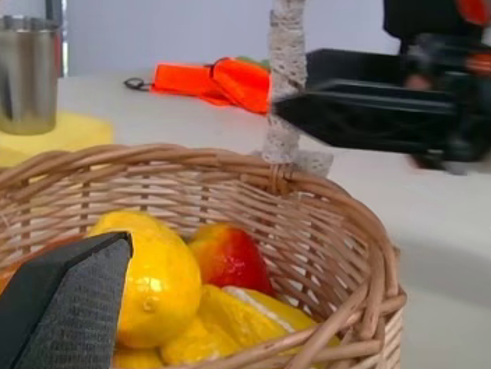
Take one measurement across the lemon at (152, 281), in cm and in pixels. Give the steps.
True size ~ 6.5 cm
Endpoints: (134, 210), (168, 342)
Size in the image = sqrt((168 - 134)**2 + (342 - 210)**2) = 136 px
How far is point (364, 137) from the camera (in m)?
0.233
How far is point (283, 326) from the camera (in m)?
0.245
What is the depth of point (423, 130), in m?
0.230
